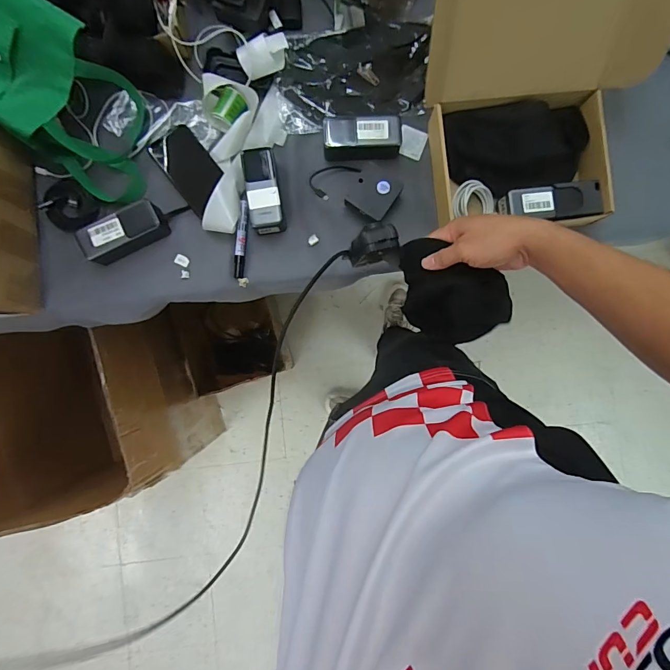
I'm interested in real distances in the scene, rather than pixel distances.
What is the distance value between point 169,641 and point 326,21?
1798mm

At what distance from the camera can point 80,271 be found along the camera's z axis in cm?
68.6

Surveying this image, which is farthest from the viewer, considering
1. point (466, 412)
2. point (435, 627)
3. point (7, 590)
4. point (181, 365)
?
point (7, 590)

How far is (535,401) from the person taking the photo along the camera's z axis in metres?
1.313

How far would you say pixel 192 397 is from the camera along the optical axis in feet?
3.850

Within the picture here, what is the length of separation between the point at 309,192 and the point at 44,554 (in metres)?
1.529

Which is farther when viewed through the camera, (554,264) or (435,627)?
(554,264)

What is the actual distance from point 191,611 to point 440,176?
5.094 ft

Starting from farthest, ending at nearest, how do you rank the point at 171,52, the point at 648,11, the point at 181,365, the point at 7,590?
the point at 7,590, the point at 181,365, the point at 171,52, the point at 648,11

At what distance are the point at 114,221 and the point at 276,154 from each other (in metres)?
0.288

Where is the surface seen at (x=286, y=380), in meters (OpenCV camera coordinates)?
(-0.161, 0.155, 1.348)

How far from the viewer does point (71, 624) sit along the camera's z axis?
1.356m

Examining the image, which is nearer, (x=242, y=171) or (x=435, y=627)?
(x=435, y=627)

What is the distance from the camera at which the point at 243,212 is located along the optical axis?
667mm

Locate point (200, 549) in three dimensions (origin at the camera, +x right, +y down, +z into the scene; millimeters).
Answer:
(-486, 775, 1458)

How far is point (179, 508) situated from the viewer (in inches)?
57.50

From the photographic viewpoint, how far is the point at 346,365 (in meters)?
1.430

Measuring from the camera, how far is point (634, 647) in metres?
0.142

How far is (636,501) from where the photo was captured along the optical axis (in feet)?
0.603

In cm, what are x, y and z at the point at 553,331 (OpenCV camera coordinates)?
(75.0, -1.4, 133.2)

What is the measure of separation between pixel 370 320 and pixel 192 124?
875 mm

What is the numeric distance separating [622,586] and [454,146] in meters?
0.658
